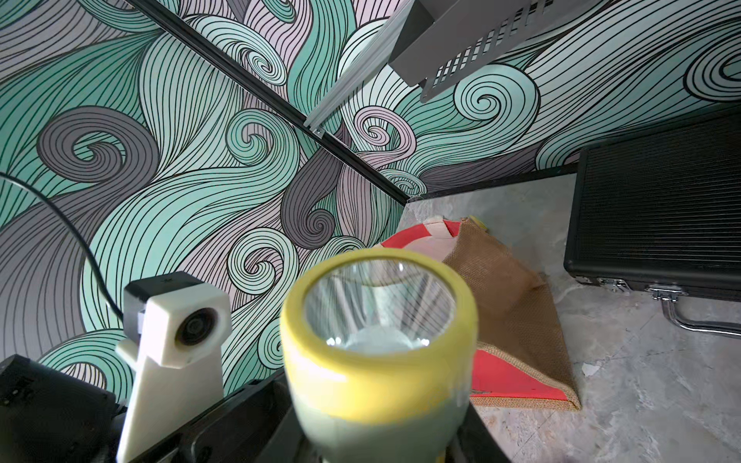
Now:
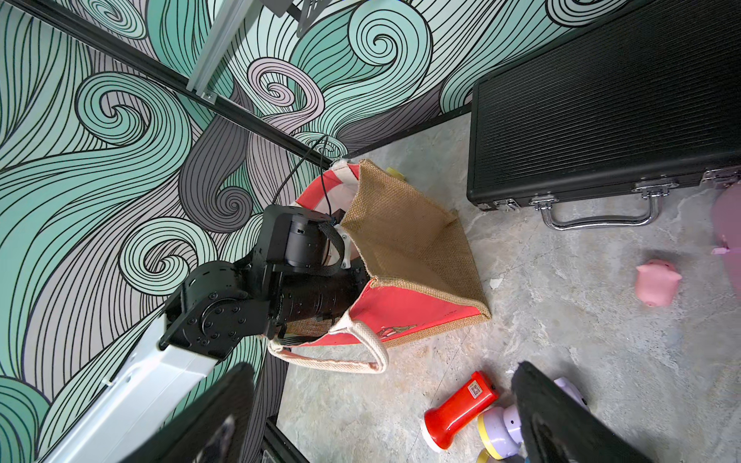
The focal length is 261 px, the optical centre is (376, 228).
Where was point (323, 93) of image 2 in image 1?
[417, 138]
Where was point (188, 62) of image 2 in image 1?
[310, 105]
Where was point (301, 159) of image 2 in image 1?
[382, 191]
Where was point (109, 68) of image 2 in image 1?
[253, 106]
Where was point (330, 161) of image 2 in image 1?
[408, 197]
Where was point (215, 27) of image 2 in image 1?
[340, 81]
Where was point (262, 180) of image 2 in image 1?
[346, 206]
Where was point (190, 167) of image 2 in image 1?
[293, 188]
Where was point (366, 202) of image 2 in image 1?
[459, 259]
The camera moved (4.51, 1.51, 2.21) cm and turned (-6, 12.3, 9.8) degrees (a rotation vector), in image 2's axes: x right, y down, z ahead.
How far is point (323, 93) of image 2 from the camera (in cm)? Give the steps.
In image 1: (417, 138)
Lens distortion: small, but non-square pixels can throw off triangulation
Depth by eye ≈ 61.6 cm
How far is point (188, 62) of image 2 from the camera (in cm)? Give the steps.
In image 1: (310, 105)
Lens distortion: small, but non-square pixels can throw off triangulation
Depth by eye ≈ 56.6 cm
